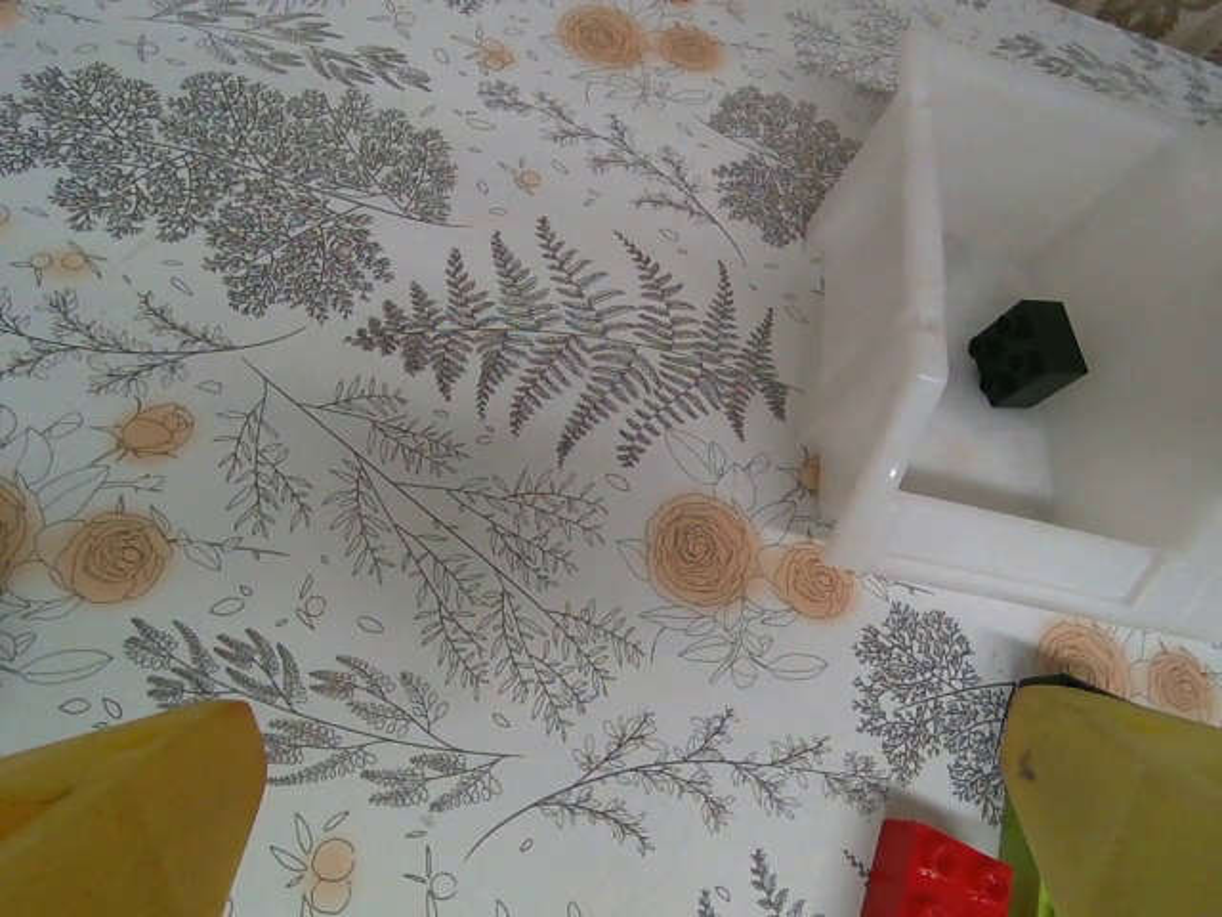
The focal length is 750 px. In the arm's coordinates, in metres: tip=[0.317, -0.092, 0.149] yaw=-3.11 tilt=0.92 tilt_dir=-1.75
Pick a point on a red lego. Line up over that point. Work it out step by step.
Red lego: pixel (927, 874)
Going straight down, the gripper lands at: (510, 774)
Error right in the image ≈ 0.115 m
Error up in the image ≈ -0.028 m
Image right, in the arm's axes = (cos(yaw), sin(yaw)) = (cos(-3.11), sin(-3.11)) = (-1.000, -0.032)
Image up, in the arm's axes = (-sin(yaw), cos(yaw)) = (0.032, -1.000)
Move = error right × image right + error up × image up = 0.115 × (-1.000, -0.032) + (-0.028) × (0.032, -1.000) = (-0.116, 0.024) m
Target = tip + move = (0.317, -0.092) + (-0.116, 0.024) = (0.201, -0.068) m
Distance to move = √((-0.116)² + 0.024²) = 0.118 m
Lined up to begin with (within 0.02 m)? 0.118 ≥ 0.02, so no
